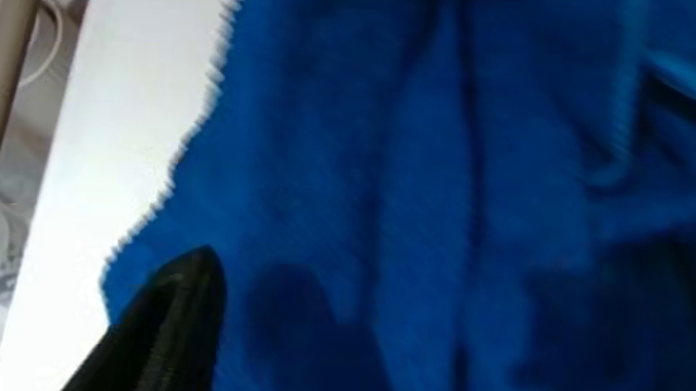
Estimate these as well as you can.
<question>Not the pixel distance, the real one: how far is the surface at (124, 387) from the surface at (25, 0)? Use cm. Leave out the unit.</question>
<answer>24.7</answer>
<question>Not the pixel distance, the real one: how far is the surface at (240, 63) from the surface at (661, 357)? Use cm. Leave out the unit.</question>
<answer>10.7</answer>
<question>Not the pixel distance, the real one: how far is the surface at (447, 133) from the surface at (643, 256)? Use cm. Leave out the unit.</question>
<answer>5.2</answer>
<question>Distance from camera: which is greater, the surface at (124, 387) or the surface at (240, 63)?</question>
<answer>surface at (240, 63)</answer>
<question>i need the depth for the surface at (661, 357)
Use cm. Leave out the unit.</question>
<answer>17.1</answer>
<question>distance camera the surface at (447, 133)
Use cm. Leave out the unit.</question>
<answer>17.1</answer>
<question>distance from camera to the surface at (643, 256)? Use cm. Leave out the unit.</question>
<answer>17.6</answer>
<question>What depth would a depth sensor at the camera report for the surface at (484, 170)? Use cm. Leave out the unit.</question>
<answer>17.6</answer>
